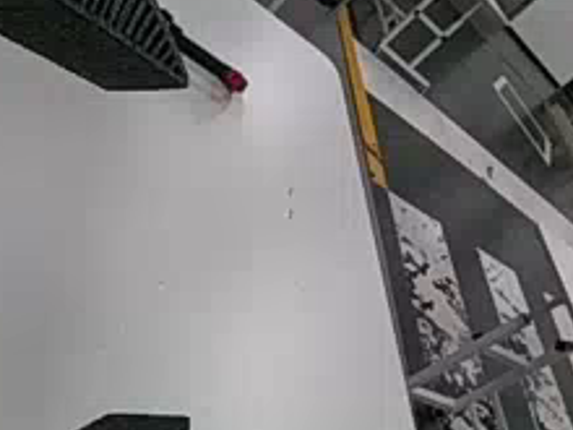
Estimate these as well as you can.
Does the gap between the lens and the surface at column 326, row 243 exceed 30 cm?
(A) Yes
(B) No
(A) Yes
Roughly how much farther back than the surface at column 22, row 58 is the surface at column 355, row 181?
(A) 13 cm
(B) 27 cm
(B) 27 cm
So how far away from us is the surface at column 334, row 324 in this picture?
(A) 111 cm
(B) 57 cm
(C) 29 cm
(B) 57 cm
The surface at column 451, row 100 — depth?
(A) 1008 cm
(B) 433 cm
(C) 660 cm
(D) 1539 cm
(B) 433 cm
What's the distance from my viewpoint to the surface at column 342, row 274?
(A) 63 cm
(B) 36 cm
(A) 63 cm
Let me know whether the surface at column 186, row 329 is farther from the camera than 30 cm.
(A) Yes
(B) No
(A) Yes
